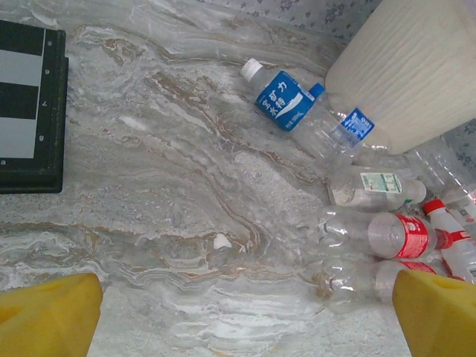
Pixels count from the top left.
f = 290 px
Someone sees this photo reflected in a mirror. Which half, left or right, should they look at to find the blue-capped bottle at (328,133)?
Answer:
Left.
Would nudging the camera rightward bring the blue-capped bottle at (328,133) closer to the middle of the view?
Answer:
Yes.
